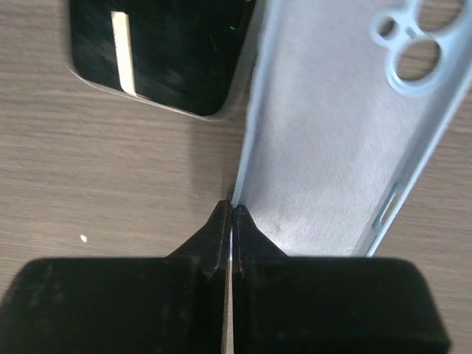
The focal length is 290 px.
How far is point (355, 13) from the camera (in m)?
0.103
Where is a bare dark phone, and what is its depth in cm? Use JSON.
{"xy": [162, 51], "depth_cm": 10.9}
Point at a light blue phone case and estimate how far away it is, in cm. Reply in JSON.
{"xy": [346, 133], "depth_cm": 12.7}
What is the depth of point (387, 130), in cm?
12.5
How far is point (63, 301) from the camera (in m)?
0.031
